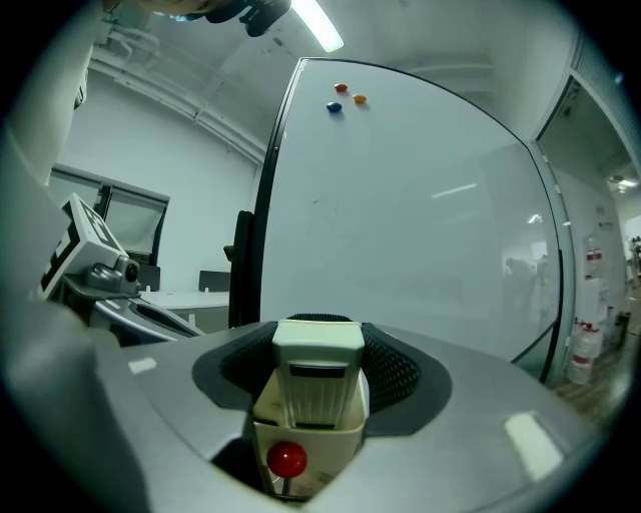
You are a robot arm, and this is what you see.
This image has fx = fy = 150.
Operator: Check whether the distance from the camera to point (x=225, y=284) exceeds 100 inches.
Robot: No.
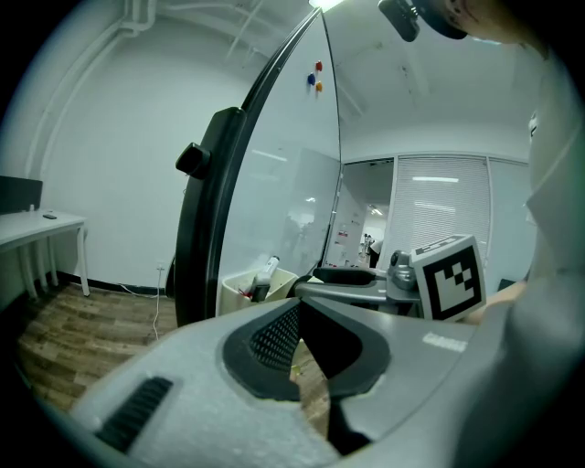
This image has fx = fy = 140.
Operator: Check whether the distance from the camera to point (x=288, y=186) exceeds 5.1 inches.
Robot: Yes.
